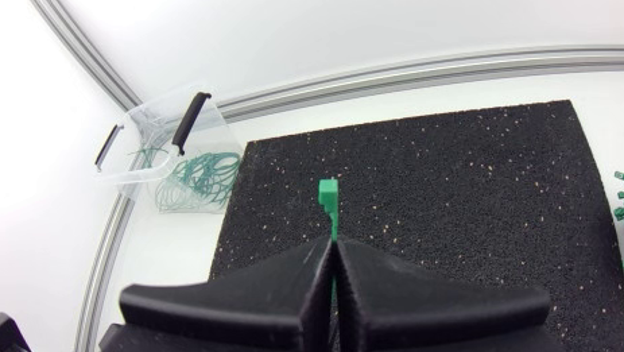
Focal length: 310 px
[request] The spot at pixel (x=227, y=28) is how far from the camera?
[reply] 0.531 meters.
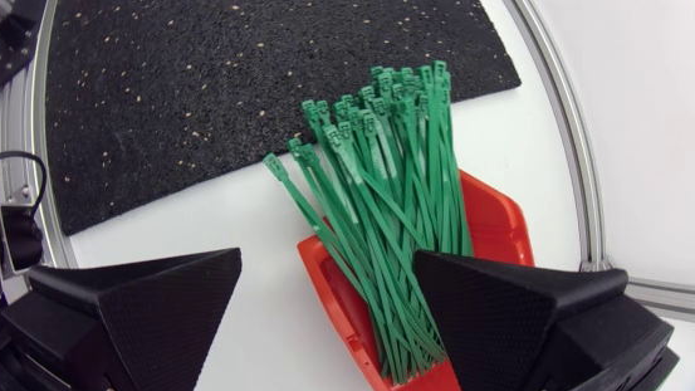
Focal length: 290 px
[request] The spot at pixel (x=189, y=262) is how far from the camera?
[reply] 0.068 meters.
